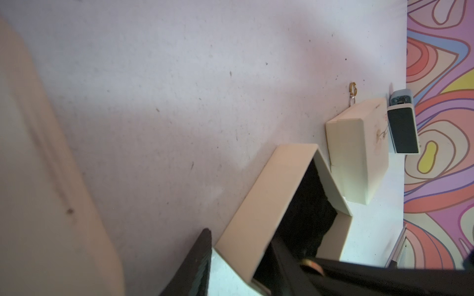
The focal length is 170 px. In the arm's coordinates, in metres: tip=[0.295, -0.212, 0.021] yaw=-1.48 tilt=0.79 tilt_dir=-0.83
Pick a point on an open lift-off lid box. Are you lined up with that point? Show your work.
Open lift-off lid box: at (259, 205)
Spot straight below the gripper: (237, 239)
Error right in the image: about 0.017 m
Error up in the image: about 0.015 m
Image right, in the arm's axes = (cos(yaw), sin(yaw)) = (cos(-1.48), sin(-1.48)) = (0.091, -0.996)
Image up, in the arm's axes = (-sin(yaw), cos(yaw)) = (0.996, 0.091)
Move = error right * image right + error up * image up = 0.017 * (0.091, -0.996) + 0.015 * (0.996, 0.091) = (0.016, -0.016) m
New position = tip + move = (0.295, -0.212) + (0.016, -0.016) = (0.311, -0.228) m
Length of the move = sqrt(0.016^2 + (-0.016)^2) = 0.023 m
Lined up (within 0.02 m)? 0.023 >= 0.02, so no
